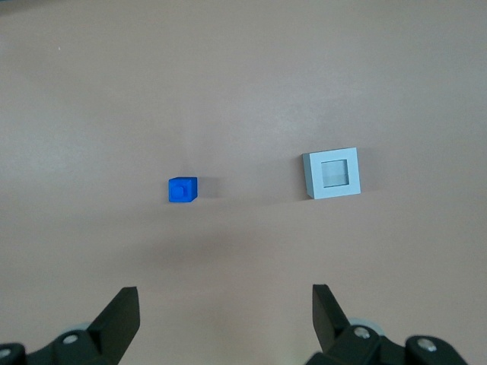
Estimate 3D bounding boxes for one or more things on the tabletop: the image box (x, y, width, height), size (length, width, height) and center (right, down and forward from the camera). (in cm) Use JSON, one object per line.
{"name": "blue cube", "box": [168, 177, 30, 26], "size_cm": [4.9, 4.9, 7.6], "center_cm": [-12.2, 1.2, 61.4]}

